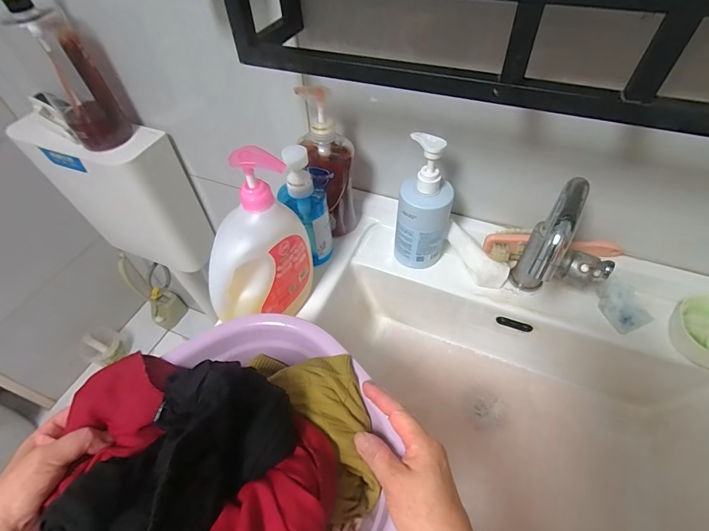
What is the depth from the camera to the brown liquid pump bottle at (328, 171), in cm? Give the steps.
Edge pixels: (298, 85), (353, 229)
Physical size parallel to the image plane ≈ 23.0 cm
Size in pixels = sqrt((353 - 298)^2 + (229 - 85)^2) = 154 px
Focal length ≈ 370 px
Distance from the camera = focal length * physical size / size in pixels = 370 * 23.0 / 154 = 55.3 cm
